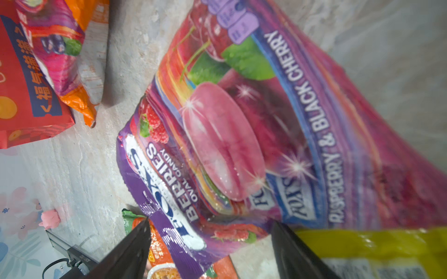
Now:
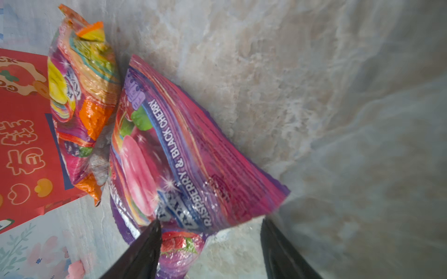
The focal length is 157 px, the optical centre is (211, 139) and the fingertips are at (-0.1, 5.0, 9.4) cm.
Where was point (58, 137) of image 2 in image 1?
[31, 37]
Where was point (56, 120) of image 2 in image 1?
[24, 12]
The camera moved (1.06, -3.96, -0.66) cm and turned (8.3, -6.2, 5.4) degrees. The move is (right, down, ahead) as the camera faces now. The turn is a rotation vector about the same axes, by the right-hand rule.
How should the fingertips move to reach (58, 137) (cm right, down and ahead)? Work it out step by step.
In image 1: (31, 37)
Lens distortion: small
With the camera's turn undone = (31, 37) rotated by (-8.3, 6.2, -5.4) degrees = (70, 88)
Parallax in y = 88 - 137 = -49 px
Pixels from centre = 88 - 139 = -51 px
Depth = (focal length · move down - pixels from centre · move ahead) / parallax = (157 · (-3.96) - (-51) · (-0.66)) / (-49) = (-621.72 - 33.66) / (-49) = -655.38 / (-49) = 13.4 cm
Right of the camera = (x - centre x) · depth / focal length = (58 - 211) · 13.4 / 157 = -13.1 cm
Down from the camera = (y - centre y) · depth / focal length = (137 - 139) · 13.4 / 157 = -0.2 cm
Offset = (right, down, depth) - fingertips = (-13.1, -0.2, 13.4) - (-0.1, 5.0, 9.4) = (-13.0, -5.2, 4.0) cm
Would the fingertips close on that exact spot? no
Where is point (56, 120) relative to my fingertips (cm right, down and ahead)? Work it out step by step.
In image 1: (24, 12)
Lens distortion: small
With the camera's turn undone = (24, 12) rotated by (-8.3, 6.2, -5.4) degrees = (66, 70)
Parallax in y = 70 - 120 = -50 px
Pixels from centre = 70 - 139 = -69 px
Depth = (focal length · move down - pixels from centre · move ahead) / parallax = (157 · (-3.96) - (-69) · (-0.66)) / (-50) = (-621.72 - 45.54) / (-50) = -667.26 / (-50) = 13.3 cm
Right of the camera = (x - centre x) · depth / focal length = (56 - 211) · 13.3 / 157 = -13.1 cm
Down from the camera = (y - centre y) · depth / focal length = (120 - 139) · 13.3 / 157 = -1.6 cm
Offset = (right, down, depth) - fingertips = (-13.1, -1.6, 13.3) - (-0.1, 5.0, 9.4) = (-13.0, -6.6, 3.9) cm
Would the fingertips close on that exact spot? no
